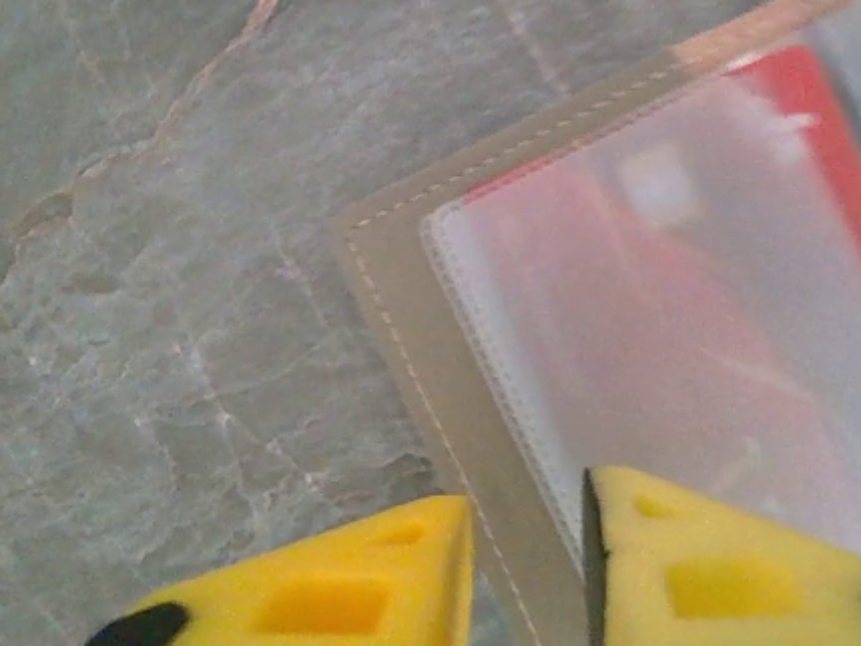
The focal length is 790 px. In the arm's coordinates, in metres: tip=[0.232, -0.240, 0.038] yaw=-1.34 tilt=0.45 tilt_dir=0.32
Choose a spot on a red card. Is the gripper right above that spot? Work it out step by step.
Red card: pixel (687, 317)
Spot straight below the gripper: (534, 457)
Gap right in the picture ≈ 0.022 m
Gap up in the picture ≈ 0.019 m
Picture right, in the arm's axes = (cos(yaw), sin(yaw)) = (cos(-1.34), sin(-1.34)) = (0.229, -0.973)
Picture up, in the arm's axes = (-sin(yaw), cos(yaw)) = (0.973, 0.229)
Move = gap right × picture right + gap up × picture up = 0.022 × (0.229, -0.973) + 0.019 × (0.973, 0.229) = (0.024, -0.017) m
New position = tip + move = (0.232, -0.240) + (0.024, -0.017) = (0.256, -0.257) m
Distance to move = √(0.024² + (-0.017)²) = 0.029 m
Lined up (within 0.02 m)? 0.029 ≥ 0.02, so no
